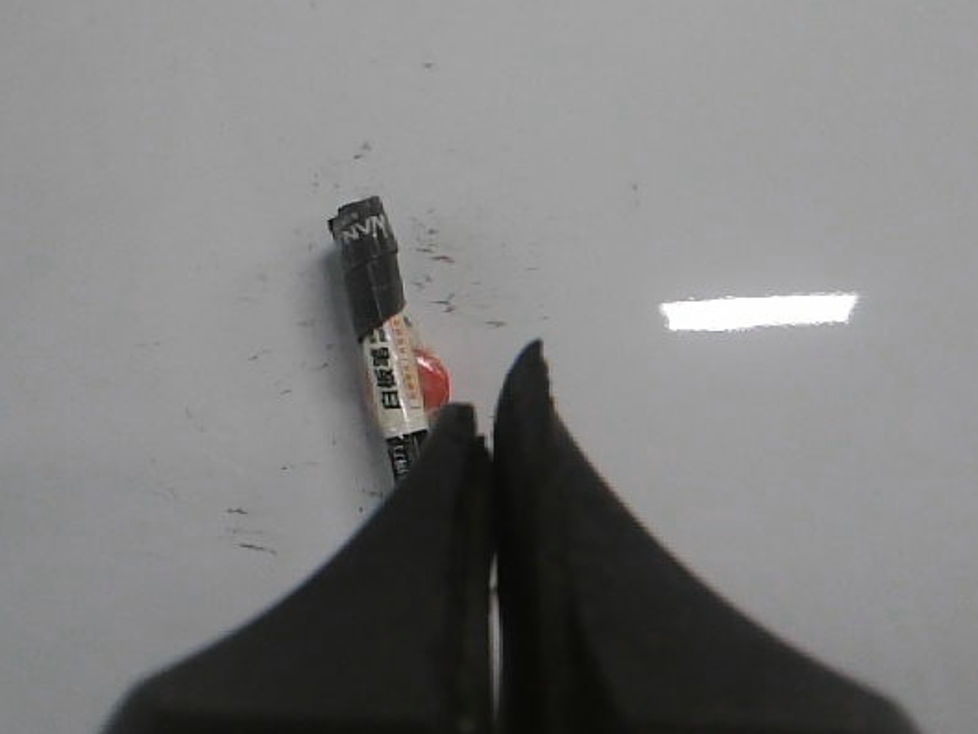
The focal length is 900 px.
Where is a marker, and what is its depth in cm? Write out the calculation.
Position in the image: (361, 230)
Edge pixels: (360, 344), (412, 331)
Size in pixels = √((412 − 360)² + (344 − 331)²) = 54 px
Actual size ≈ 1.8 cm
Depth = focal length × actual size ÷ size in pixels = 900 × 1.8 ÷ 54 = 30.0 cm
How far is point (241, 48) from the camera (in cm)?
34.3
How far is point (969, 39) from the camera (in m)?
0.34
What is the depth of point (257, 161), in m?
0.34
